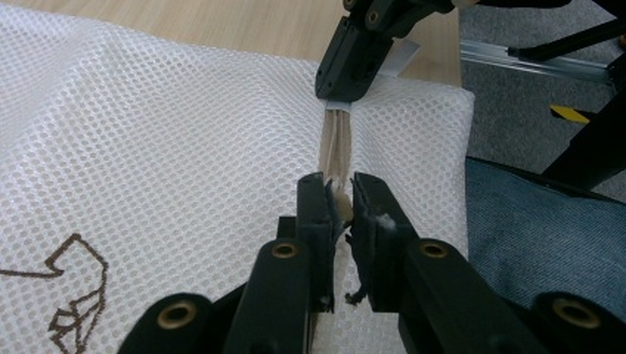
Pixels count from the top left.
**Question:** Please estimate how far the surface at <223, 73> lies from the surface at <486, 49>.
**Answer:** 1256 mm

**Question:** Please identify which of the surface at <486, 49> and the surface at <468, 196> is nearest the camera.
**Answer:** the surface at <468, 196>

**Question:** Does the camera see the surface at <535, 96> from a shorter distance than the surface at <211, 161>? Return a boolean.
**Answer:** false

**Question:** what is distance between the surface at <532, 261> and the surface at <211, 161>
**Answer:** 188 mm

**Question:** What is the direct line distance between the surface at <468, 196> and the surface at <535, 96>?
**Answer:** 1119 mm

